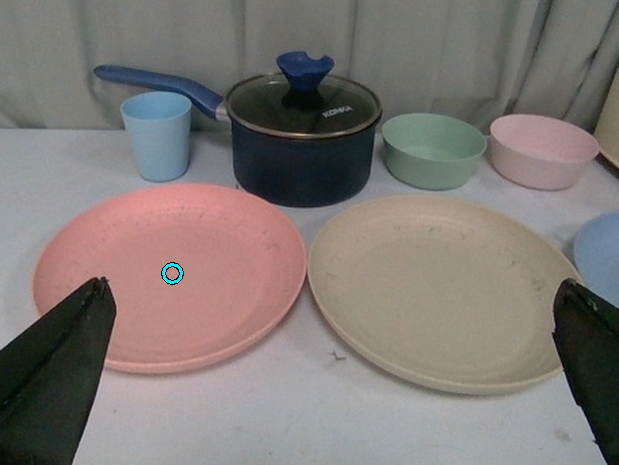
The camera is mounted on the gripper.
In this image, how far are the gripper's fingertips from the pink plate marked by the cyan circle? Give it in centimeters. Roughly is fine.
40 cm
